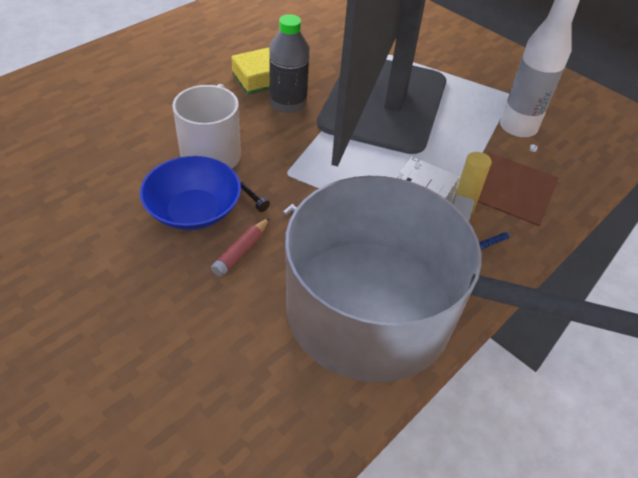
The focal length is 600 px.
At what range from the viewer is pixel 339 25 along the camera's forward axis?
1.110 m

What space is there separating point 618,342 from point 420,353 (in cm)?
140.6

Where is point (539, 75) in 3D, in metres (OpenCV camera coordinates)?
(0.309, -0.230, 0.845)

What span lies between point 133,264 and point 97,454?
23.1cm

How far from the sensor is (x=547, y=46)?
2.681 ft

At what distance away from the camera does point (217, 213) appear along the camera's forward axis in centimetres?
77.9

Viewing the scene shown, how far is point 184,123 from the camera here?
77.3cm

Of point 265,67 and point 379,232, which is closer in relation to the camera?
point 379,232

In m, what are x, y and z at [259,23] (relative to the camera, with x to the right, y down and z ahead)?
(-0.108, -0.394, 1.100)

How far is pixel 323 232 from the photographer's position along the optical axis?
718mm

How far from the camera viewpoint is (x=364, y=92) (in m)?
0.712

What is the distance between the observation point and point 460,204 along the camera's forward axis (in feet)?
2.526

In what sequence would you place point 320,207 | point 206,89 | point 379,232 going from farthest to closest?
point 206,89
point 379,232
point 320,207

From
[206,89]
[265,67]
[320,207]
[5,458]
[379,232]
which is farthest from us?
[265,67]

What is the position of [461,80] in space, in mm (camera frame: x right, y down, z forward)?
(240, -268, 1016)

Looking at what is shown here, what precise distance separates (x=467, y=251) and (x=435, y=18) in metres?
0.666

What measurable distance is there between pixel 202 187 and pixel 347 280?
0.239m

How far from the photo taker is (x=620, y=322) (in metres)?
0.541

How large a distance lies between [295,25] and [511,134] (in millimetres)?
367

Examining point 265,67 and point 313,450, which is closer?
point 313,450

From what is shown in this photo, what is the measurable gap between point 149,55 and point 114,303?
507mm

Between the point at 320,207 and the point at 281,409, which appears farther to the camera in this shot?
the point at 320,207

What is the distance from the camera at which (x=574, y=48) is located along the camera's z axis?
1121 millimetres
